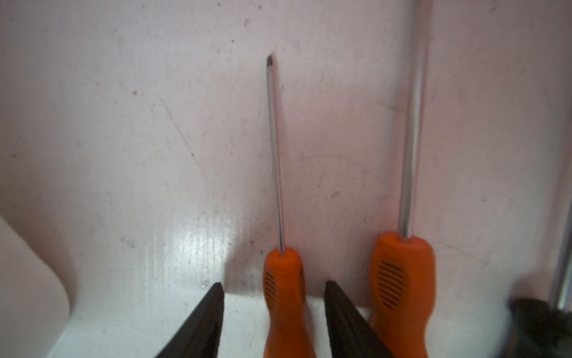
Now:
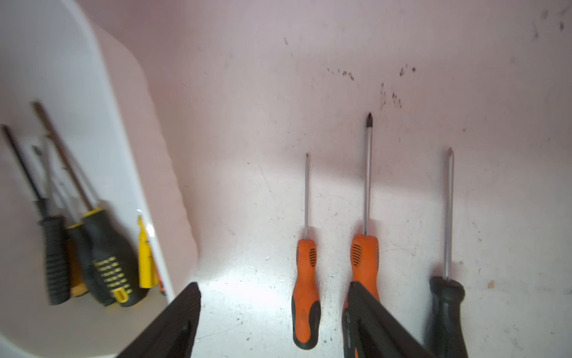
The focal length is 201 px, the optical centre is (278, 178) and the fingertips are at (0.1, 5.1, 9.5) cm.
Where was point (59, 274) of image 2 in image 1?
out of view
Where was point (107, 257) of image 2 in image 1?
out of view
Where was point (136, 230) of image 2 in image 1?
out of view
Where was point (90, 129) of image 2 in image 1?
out of view
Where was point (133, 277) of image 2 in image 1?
out of view
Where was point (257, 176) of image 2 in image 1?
[160, 122]
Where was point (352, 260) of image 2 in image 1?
[376, 290]
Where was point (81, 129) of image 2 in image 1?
out of view
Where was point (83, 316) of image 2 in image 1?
out of view
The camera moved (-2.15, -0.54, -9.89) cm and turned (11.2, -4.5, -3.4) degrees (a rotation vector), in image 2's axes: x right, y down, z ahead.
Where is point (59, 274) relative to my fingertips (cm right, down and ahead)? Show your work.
Same point in image 1: out of view, so can't triangulate
Estimated depth: about 18.7 cm
Right of the camera: about -20.5 cm
Down from the camera: about 8.3 cm
Offset = (right, down, depth) - fingertips = (-20.5, 8.3, 18.7) - (0.1, 5.1, 9.5) = (-20.6, 3.2, 9.2) cm
Is that point where the fingertips would close? no
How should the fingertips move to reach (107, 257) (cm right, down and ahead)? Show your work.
Same point in image 1: out of view, so can't triangulate
Estimated depth: about 18.8 cm
Right of the camera: about -16.0 cm
Down from the camera: about 6.9 cm
Offset = (right, down, depth) - fingertips = (-16.0, 6.9, 18.8) - (0.1, 5.1, 9.5) = (-16.1, 1.8, 9.3) cm
Is that point where the fingertips would close? no
